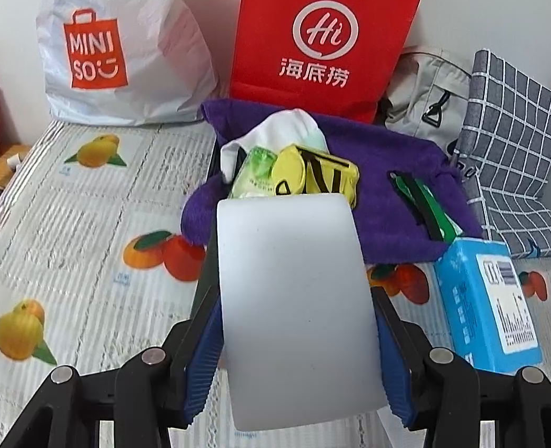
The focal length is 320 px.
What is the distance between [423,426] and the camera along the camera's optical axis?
5.8 cm

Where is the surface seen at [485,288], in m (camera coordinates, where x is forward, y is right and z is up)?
(0.273, 0.211, -0.068)

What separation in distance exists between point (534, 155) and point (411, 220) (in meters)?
0.316

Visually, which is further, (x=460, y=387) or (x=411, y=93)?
(x=411, y=93)

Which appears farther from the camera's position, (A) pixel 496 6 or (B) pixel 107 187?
(A) pixel 496 6

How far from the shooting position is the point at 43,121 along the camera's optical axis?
1.821 ft

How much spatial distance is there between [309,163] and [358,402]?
28.1cm

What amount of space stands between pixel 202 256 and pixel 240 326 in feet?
0.729

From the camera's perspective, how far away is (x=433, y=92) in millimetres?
438

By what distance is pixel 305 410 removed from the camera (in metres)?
0.089

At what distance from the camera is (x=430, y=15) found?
429mm

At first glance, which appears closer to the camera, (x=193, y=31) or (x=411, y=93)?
(x=193, y=31)

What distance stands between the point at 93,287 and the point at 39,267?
70 millimetres

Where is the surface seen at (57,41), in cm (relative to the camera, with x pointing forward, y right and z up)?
(28.3, -27.3, 21.8)

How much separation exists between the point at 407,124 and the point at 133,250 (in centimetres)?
43.6

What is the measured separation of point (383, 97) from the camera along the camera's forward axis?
471mm

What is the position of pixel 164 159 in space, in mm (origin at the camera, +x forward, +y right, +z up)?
(382, -139, 79)

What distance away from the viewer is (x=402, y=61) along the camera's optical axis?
0.448 metres

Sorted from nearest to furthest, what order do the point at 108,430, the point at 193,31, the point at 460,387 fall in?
1. the point at 460,387
2. the point at 108,430
3. the point at 193,31

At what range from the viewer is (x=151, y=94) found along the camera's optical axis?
0.356 m

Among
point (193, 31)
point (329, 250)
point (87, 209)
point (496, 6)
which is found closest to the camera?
point (329, 250)

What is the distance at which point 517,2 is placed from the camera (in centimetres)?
37.3

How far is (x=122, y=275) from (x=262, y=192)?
0.532 ft
